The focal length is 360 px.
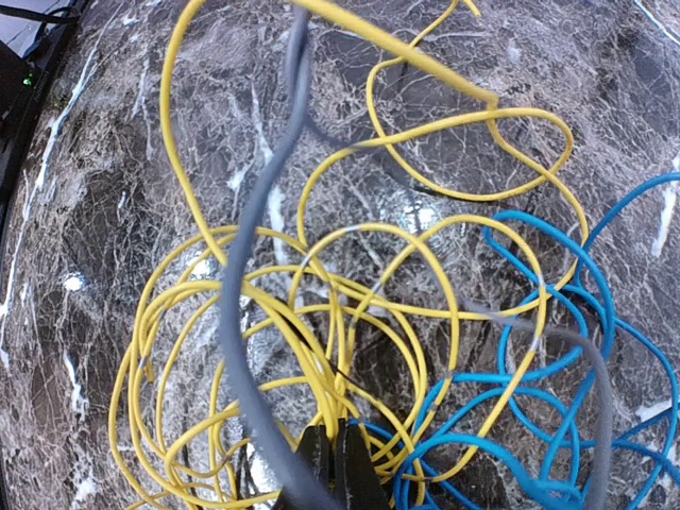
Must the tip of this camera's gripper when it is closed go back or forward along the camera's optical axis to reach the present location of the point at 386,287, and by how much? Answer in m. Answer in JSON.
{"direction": "forward", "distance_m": 0.018}

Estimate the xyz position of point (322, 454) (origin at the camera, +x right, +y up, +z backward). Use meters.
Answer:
(-0.002, -0.047, -0.077)

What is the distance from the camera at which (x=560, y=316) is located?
0.096 meters

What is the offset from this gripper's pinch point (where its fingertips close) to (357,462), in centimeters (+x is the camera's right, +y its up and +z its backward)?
(0.6, 0.6, 2.1)

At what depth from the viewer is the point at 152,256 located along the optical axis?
0.135m

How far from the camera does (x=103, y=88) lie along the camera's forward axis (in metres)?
0.182

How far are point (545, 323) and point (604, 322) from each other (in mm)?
21

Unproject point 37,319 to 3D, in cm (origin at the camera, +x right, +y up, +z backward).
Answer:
(-15.0, -3.2, -14.3)

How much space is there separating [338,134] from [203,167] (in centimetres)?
5.7

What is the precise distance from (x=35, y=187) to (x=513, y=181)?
0.253 meters

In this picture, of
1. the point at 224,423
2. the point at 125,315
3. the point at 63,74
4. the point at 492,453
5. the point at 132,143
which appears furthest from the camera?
the point at 63,74

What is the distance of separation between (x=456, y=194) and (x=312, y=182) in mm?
49

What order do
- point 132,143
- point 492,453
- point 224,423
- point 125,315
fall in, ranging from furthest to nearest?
point 132,143 → point 125,315 → point 224,423 → point 492,453

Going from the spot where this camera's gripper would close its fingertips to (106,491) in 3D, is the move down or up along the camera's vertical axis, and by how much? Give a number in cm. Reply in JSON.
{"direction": "down", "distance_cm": 4.7}

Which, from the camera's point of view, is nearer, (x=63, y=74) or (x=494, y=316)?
(x=494, y=316)

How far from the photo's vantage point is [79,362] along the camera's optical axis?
5.10 inches

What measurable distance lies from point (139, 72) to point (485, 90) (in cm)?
18.5

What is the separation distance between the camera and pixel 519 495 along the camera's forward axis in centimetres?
8.4

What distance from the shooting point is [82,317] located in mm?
136

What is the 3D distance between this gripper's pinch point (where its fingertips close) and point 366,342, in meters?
0.031

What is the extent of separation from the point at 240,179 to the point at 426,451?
0.375 ft

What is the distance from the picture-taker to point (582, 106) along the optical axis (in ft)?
0.369

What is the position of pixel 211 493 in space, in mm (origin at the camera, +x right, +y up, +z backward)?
(-41, -82, -103)

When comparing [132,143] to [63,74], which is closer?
[132,143]

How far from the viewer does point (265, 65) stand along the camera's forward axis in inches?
5.96

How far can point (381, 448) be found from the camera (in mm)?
94
